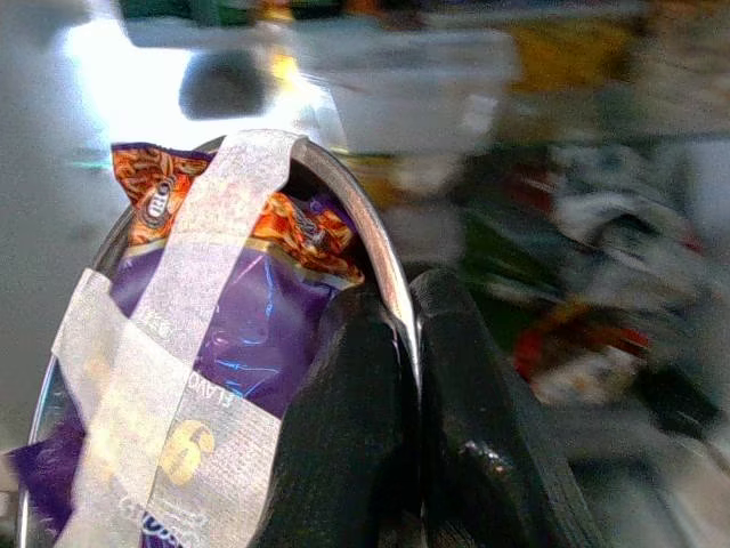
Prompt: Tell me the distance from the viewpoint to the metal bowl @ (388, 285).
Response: Maybe 9 cm.

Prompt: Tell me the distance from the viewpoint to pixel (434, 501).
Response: Maybe 7 cm.

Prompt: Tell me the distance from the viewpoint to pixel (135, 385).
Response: Maybe 13 cm.

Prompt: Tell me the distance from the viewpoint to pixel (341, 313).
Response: Maybe 9 cm.

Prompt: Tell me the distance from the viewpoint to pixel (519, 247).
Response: Maybe 45 cm.

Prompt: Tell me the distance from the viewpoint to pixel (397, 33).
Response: Maybe 38 cm.

